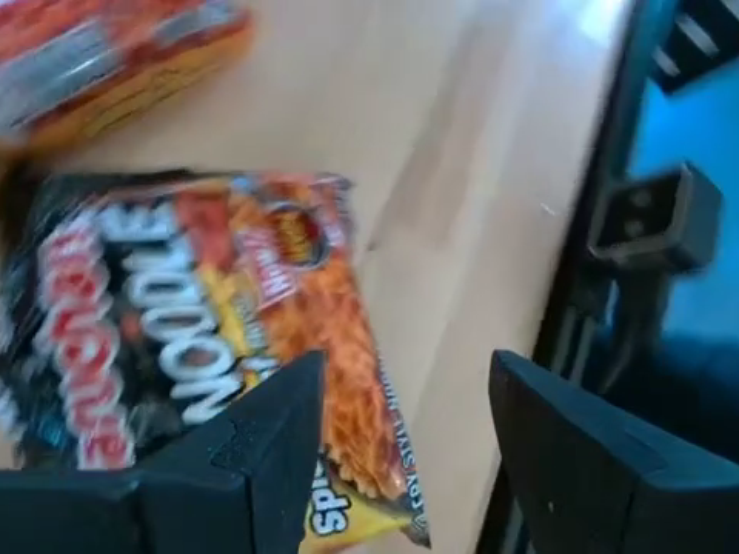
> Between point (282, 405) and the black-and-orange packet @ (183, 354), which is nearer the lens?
point (282, 405)
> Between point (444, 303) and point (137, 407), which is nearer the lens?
point (137, 407)
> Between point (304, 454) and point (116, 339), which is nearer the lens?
point (304, 454)
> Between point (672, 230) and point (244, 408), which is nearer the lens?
point (244, 408)
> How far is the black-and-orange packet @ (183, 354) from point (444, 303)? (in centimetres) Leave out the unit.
12.0
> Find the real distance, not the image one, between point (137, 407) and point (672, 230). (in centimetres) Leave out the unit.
21.6
